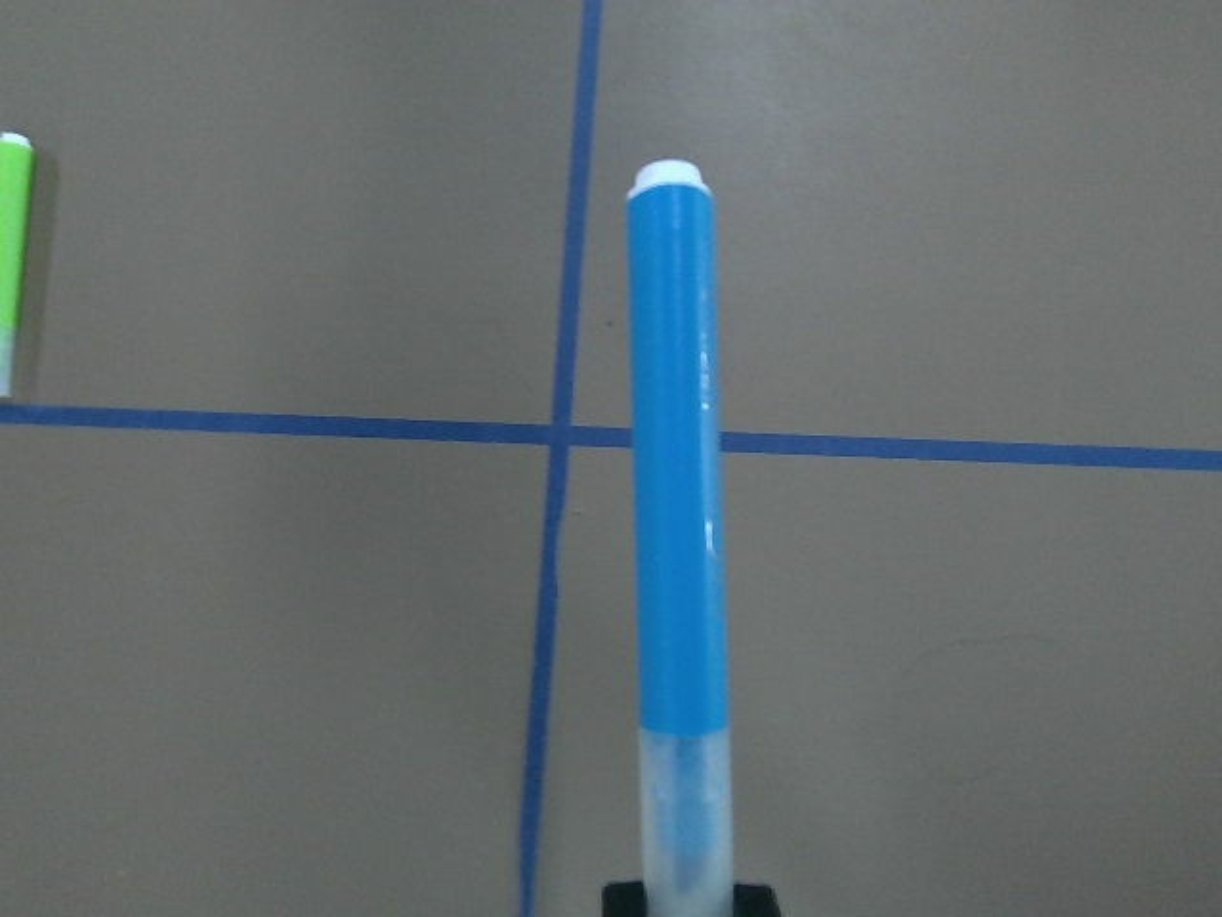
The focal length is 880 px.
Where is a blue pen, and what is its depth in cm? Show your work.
Location: (673, 239)
Opposite edges: (637, 540), (721, 538)
Apparent size = sqrt((721 - 637)^2 + (540 - 538)^2) = 84 px
Real size: about 1.4 cm
Distance = focal length * real size / apparent size = 880 * 1.4 / 84 = 14.7 cm
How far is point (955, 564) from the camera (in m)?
0.43
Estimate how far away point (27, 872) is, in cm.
44.6
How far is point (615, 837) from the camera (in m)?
0.44
